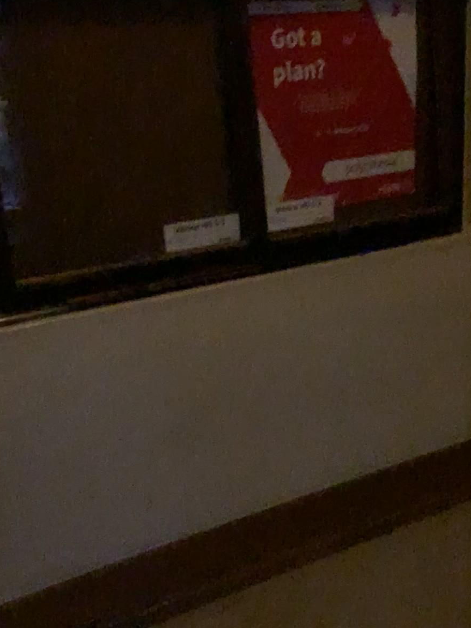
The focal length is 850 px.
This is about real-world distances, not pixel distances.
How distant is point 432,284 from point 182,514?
111cm

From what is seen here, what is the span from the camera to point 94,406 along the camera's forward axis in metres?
2.31

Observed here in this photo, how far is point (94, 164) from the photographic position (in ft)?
7.55

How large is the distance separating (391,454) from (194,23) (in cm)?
153

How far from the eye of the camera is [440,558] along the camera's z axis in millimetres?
2740

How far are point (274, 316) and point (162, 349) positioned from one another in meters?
0.37

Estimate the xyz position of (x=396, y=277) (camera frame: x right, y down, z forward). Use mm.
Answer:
(518, -120, 2752)

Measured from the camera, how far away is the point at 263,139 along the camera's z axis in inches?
98.8

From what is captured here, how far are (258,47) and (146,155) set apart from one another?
1.51 feet

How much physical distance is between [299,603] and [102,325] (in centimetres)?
104

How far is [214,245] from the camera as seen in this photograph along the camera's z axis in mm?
2449

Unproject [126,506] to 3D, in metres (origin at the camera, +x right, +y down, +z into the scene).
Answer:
(-0.31, 0.55, 2.43)

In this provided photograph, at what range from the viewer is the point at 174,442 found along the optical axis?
8.09ft

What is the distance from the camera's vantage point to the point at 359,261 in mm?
2664

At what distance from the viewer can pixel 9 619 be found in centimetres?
231

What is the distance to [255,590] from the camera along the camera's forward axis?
2636 mm

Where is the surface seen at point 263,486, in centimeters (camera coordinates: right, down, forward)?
(9, 54, 266)
